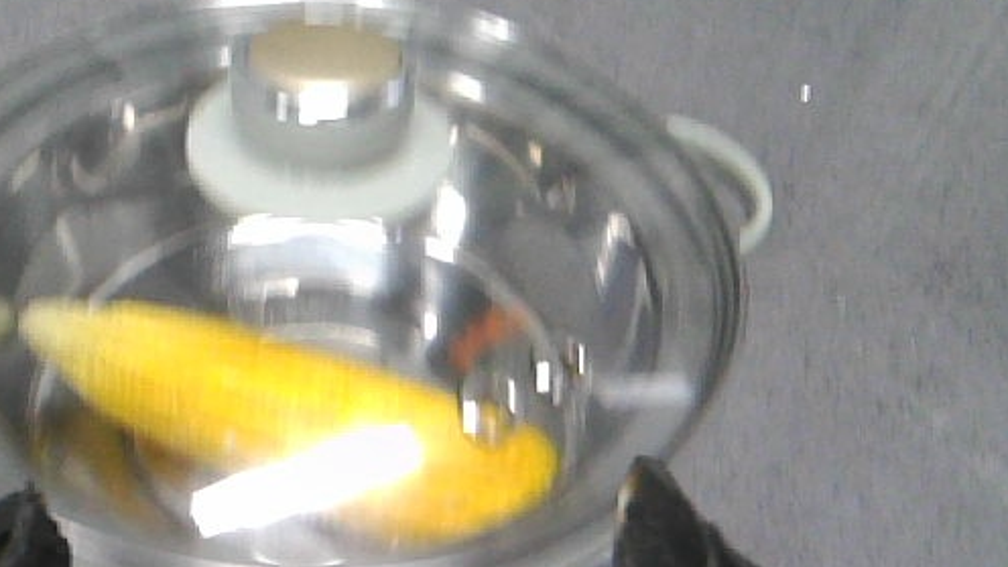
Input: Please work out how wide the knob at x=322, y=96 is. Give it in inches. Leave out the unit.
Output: 1.7
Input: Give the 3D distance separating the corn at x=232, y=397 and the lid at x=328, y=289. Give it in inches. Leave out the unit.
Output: 3.9
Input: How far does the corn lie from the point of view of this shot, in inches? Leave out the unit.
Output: 11.6
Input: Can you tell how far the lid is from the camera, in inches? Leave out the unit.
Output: 15.1
